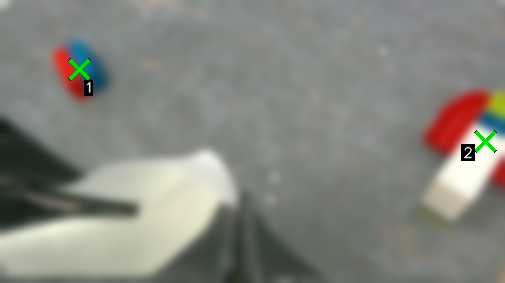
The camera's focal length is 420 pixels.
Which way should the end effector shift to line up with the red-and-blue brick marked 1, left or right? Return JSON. {"answer": "left"}
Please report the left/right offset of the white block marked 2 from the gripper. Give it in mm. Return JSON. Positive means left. {"left_mm": -201}
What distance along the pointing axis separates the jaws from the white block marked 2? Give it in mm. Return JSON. {"answer_mm": 143}
